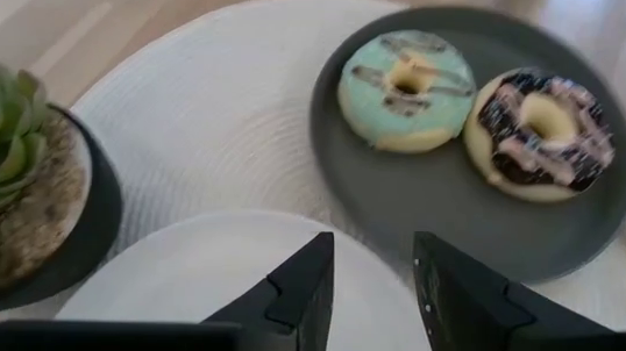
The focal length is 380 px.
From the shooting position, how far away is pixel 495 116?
0.689 ft

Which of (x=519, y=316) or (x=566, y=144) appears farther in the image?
(x=566, y=144)

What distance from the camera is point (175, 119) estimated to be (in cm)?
25.1

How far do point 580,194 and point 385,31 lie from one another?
0.527ft

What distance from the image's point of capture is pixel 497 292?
0.219 feet

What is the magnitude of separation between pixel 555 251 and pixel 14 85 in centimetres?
28.0

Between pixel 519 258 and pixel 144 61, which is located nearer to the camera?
pixel 519 258

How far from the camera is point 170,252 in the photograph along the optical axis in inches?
7.80

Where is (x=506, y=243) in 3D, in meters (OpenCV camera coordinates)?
(0.110, 0.039, 0.208)

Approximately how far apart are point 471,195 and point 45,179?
0.714ft

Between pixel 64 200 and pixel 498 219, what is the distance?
222mm

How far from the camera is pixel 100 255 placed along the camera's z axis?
0.20 meters

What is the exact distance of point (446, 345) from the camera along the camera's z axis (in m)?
0.08

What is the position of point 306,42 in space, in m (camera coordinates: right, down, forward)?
(-0.005, -0.099, 0.282)

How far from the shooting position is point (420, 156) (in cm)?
23.3

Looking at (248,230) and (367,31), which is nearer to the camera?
(248,230)

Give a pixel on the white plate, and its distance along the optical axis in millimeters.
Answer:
(185, 285), 199 millimeters

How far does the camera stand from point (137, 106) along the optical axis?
0.839 ft
